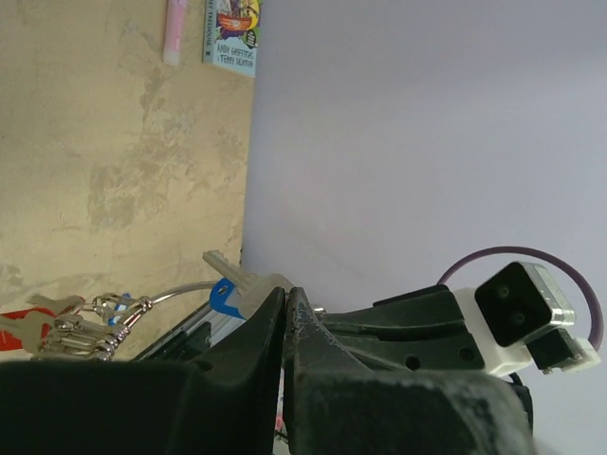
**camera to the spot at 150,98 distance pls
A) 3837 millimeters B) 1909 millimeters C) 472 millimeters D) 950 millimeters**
C)

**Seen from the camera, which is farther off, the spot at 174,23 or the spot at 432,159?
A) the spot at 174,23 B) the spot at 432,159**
B)

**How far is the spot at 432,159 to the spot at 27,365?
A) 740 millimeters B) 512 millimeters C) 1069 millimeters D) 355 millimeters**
A)

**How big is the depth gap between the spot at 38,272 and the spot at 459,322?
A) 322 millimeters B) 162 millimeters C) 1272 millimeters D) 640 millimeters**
B)

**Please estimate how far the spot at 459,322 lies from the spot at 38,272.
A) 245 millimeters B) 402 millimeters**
B)

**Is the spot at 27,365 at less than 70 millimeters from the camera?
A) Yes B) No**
A)

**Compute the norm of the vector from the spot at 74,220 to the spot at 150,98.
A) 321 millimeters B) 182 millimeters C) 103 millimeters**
B)

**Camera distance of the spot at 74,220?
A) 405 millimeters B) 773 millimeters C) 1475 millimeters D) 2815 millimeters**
A)

